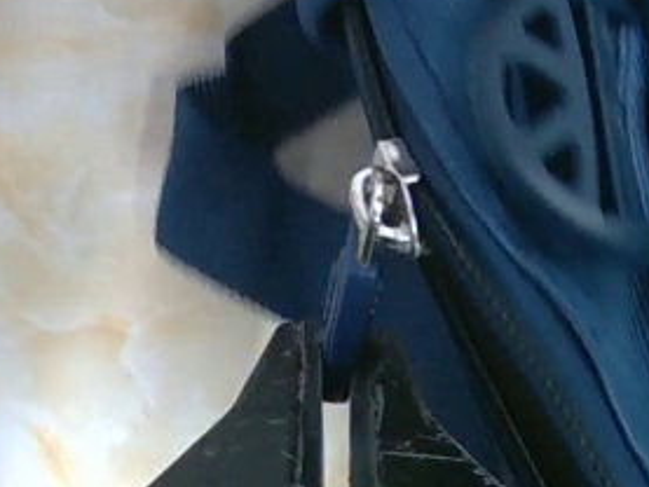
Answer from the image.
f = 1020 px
The point at <493, 483> or the point at <151, 282>: which one is farther away from the camera? Tell me briefly.
I'd go with the point at <151, 282>.
The point at <354, 364> — depth? Tell me briefly.
Estimated at 5.0 inches.
Depth reading at the point at <90, 50>? Tell me briefly.
The camera is 7.0 inches from the point at <90, 50>.
In three-dimensional space, how far apart are the point at <31, 40> and the point at <493, 483>? Tell me briefly.
Around 4.8 inches.
Could you work out the distance between the point at <83, 307> and the point at <80, 158>? Tell me briefly.
roughly 1.0 inches
Is the point at <83, 307> out past 5 inches from the camera? Answer yes or no.
Yes
does the point at <31, 40> sit further than 16 inches away from the lens
Answer yes or no.
No
